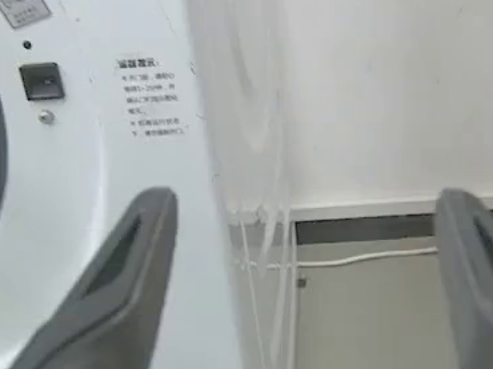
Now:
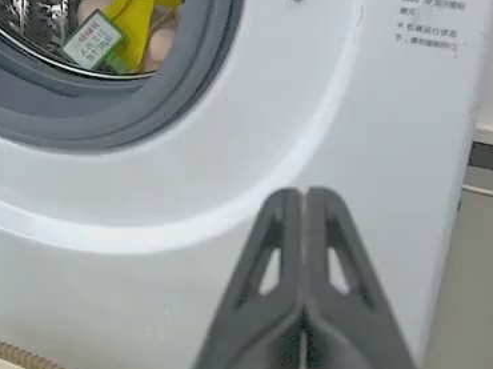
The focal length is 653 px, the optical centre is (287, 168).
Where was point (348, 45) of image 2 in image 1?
[101, 151]
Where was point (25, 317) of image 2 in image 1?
out of view
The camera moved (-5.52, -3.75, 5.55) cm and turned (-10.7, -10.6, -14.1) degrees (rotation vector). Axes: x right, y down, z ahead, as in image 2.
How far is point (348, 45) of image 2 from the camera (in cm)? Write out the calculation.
Match in image 1: (101, 151)
Lens distortion: small
With the camera's turn undone = (101, 151) rotated by (10.7, 10.6, 14.1) degrees = (247, 0)
Parallax in x = 247 - 348 = -101 px
Pixels from centre = 247 - 287 = -40 px
Depth = (focal length × move right - pixels from centre × move ahead) / parallax = (653 × (-5.52) - (-40) × 5.55) / (-101) = (-3604.56 - (-222)) / (-101) = -3382.56 / (-101) = 33.5 cm
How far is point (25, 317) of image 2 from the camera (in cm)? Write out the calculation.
Match in image 1: out of view, so can't triangulate
Depth ≈ 58.6 cm
